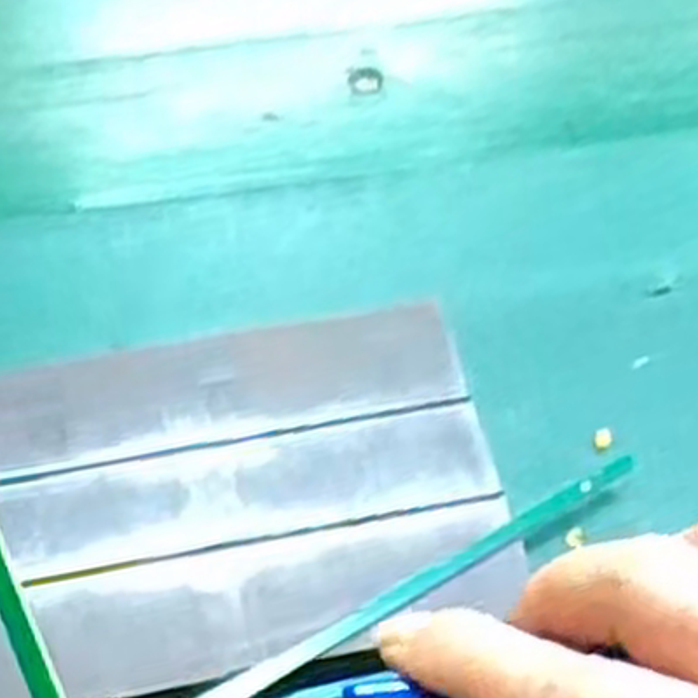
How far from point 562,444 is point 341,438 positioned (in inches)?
2.41

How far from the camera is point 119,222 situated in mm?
412

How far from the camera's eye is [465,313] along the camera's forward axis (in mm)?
396

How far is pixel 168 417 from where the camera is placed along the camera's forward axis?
0.36 meters

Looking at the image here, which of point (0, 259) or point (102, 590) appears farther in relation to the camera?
point (0, 259)

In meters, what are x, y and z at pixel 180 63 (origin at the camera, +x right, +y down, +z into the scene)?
(-0.056, -0.093, 0.468)

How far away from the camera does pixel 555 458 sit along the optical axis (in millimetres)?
373

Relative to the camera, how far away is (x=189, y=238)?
1.333 feet

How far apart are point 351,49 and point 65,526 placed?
0.20 meters

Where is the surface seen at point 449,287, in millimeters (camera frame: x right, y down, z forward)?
(28, -17, 401)

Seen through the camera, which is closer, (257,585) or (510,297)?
(257,585)

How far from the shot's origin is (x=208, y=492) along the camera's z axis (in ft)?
1.15

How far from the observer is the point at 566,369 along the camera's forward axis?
15.48 inches

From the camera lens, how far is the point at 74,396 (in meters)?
0.36

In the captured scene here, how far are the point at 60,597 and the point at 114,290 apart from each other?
99mm

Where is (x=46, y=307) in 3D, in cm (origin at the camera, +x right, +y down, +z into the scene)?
(-8.5, -1.1, 38.6)

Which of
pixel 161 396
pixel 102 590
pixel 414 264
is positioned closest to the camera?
pixel 102 590

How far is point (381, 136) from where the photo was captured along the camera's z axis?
1.444 feet

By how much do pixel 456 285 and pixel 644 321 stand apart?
2.19 inches

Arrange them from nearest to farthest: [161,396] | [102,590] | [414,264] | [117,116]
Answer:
[102,590]
[161,396]
[414,264]
[117,116]

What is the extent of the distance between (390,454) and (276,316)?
0.177 feet

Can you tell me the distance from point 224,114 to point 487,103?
3.29 inches

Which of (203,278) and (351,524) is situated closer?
(351,524)
